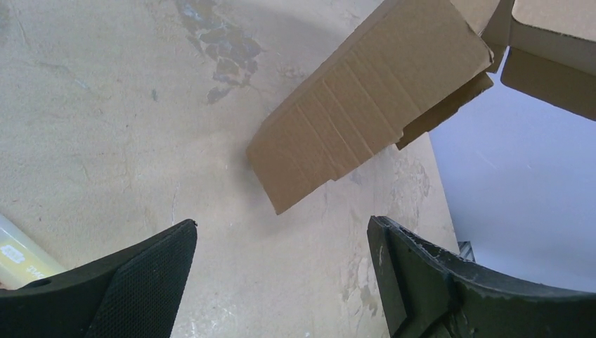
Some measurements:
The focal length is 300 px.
[request] In 3D, how far are the fingertips from the box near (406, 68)?
[reply] 11.1 centimetres
